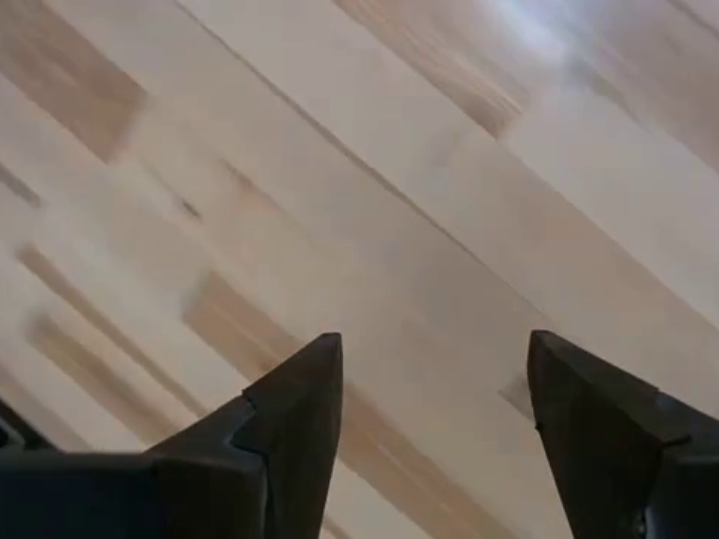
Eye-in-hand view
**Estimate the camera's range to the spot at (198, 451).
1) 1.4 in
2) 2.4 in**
2)

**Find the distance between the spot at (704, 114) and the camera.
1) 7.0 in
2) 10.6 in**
1)

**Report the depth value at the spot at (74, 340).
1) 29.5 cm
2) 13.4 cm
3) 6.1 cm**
1)

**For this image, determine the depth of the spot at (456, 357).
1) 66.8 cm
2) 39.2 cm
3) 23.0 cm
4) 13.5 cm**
3)

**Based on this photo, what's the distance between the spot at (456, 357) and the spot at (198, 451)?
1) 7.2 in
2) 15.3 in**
1)

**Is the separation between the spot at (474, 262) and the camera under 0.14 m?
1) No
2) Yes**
1)

